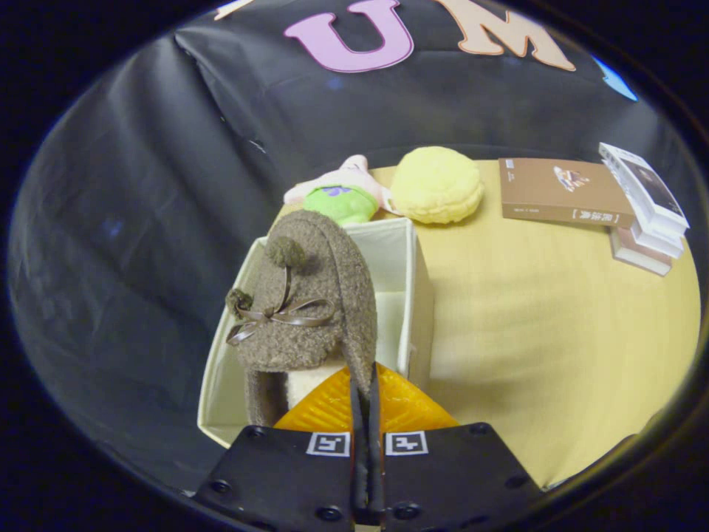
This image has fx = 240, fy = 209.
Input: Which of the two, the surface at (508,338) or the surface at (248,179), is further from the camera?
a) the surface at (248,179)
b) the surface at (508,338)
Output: a
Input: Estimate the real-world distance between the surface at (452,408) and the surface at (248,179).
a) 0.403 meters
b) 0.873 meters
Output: b
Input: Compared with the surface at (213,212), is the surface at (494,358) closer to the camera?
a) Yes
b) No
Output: a
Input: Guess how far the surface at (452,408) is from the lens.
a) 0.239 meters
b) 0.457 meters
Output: a
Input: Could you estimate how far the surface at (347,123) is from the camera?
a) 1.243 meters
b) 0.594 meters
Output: b
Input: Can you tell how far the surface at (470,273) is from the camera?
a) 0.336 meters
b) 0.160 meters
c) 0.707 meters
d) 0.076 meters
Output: a
